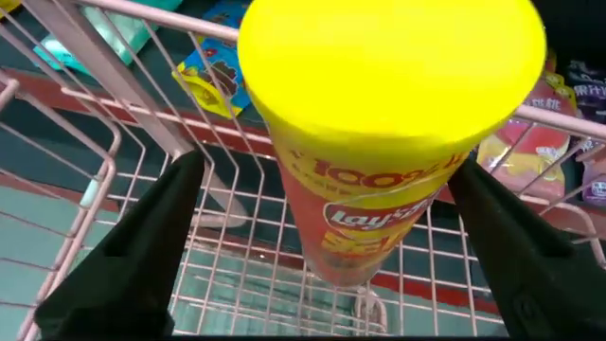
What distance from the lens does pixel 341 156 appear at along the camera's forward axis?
64mm

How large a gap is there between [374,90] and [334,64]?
0.033ft

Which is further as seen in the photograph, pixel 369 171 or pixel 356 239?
pixel 356 239

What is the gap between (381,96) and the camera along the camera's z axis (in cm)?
6.1

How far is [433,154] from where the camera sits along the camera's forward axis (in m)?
0.061

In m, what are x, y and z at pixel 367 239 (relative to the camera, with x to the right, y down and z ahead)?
(0.024, 0.023, 0.113)

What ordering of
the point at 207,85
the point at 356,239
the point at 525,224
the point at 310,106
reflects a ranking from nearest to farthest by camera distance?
1. the point at 310,106
2. the point at 525,224
3. the point at 356,239
4. the point at 207,85

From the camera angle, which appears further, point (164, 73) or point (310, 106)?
point (164, 73)

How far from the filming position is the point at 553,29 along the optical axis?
47.9 cm

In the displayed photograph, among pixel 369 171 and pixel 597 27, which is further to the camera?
pixel 597 27

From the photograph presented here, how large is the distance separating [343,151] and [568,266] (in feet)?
0.202

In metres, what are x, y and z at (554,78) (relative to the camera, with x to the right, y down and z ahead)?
(0.358, -0.142, 0.432)

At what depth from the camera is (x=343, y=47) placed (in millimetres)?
65

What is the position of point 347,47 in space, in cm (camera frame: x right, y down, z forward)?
(1.0, -2.8, 6.5)

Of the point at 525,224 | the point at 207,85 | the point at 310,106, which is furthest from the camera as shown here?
the point at 207,85

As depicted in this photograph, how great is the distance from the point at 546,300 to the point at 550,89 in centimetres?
45.9

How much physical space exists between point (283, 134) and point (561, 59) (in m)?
0.612

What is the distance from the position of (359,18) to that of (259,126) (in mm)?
328

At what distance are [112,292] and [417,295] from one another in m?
0.769

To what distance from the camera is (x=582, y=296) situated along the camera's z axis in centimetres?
6.5

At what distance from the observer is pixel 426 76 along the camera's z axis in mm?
61

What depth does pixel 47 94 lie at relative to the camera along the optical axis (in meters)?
0.417

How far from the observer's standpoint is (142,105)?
0.874 ft
